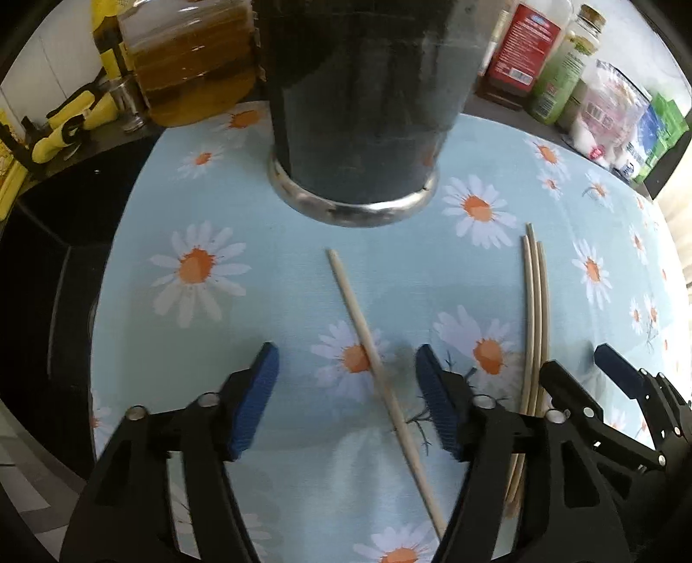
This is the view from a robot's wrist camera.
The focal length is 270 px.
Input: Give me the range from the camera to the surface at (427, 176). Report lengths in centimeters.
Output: Approximately 14.2 centimeters.
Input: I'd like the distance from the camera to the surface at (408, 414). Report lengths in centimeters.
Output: The depth is 11.7 centimeters.
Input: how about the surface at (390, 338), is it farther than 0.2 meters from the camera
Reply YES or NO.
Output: NO
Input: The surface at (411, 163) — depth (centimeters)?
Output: It's roughly 11.7 centimeters from the lens.
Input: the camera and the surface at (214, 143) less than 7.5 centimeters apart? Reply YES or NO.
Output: NO
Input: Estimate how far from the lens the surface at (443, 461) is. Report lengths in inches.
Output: The surface at (443, 461) sits about 4.3 inches away.
